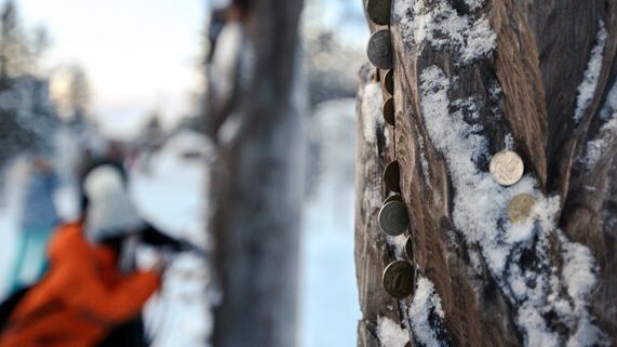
**Question:** How far is the white hat from me, looking through this camera (cm)?
**Answer:** About 350 centimetres

**Question:** What is the longest measurement of the white hat (cm)?
**Answer:** About 26 centimetres

